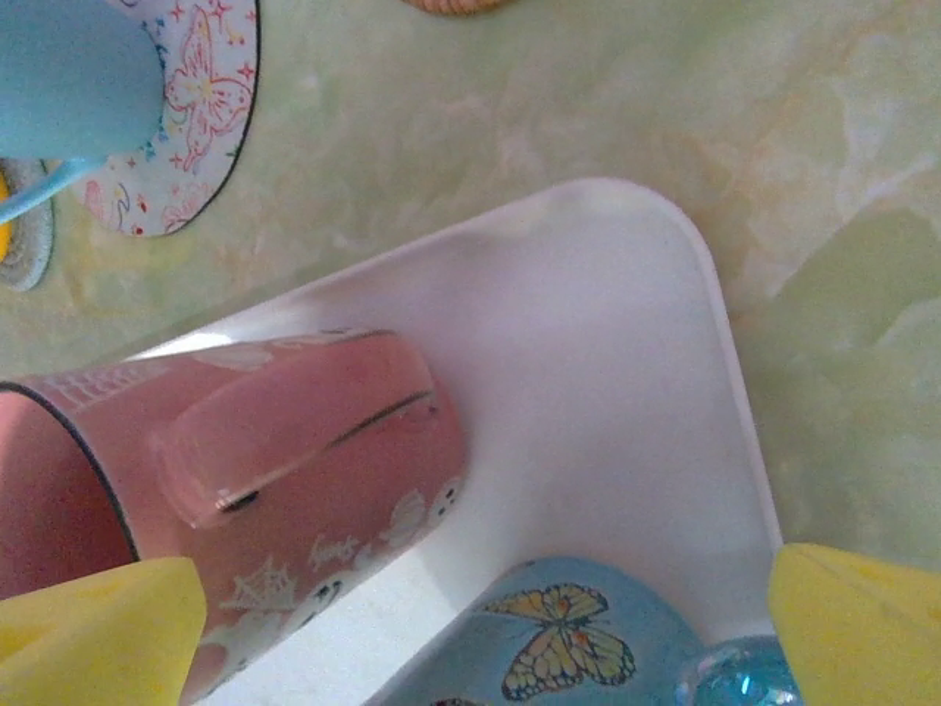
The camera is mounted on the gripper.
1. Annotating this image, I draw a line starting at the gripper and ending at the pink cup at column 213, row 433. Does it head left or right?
left
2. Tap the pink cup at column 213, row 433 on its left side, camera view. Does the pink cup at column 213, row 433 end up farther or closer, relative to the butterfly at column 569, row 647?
closer
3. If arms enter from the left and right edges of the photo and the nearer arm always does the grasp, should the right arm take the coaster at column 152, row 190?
no
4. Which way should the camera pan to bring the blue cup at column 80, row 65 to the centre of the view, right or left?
left
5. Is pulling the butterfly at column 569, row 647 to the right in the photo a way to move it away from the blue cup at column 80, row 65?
yes
